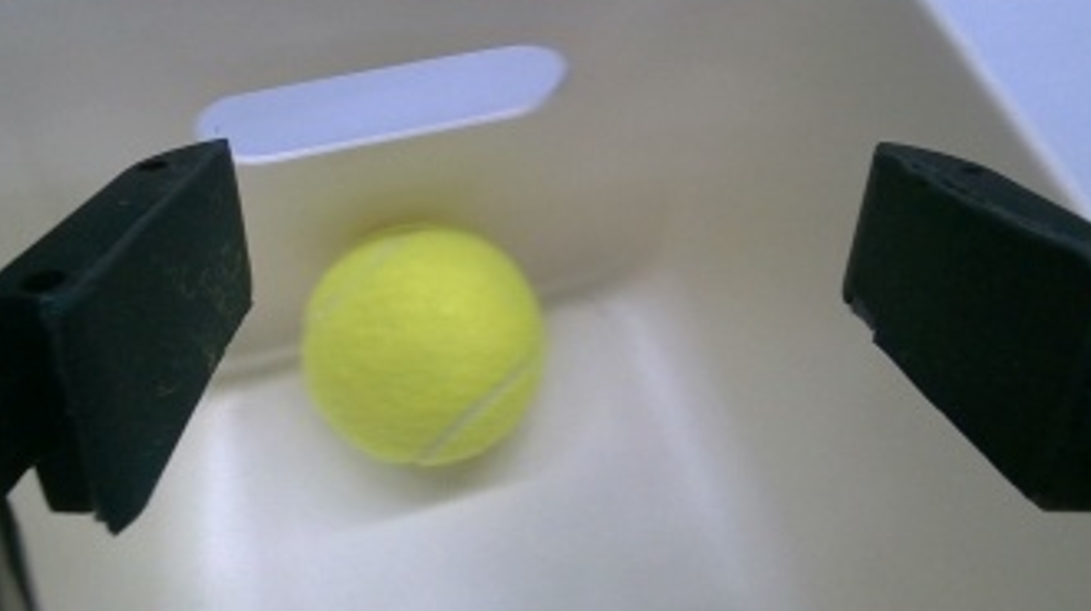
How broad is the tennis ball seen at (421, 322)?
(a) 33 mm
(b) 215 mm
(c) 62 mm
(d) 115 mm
(c)
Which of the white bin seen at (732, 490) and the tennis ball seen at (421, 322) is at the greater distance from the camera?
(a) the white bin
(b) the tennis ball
(a)
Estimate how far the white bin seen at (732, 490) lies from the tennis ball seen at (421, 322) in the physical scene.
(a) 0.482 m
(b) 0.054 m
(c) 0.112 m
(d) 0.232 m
(c)
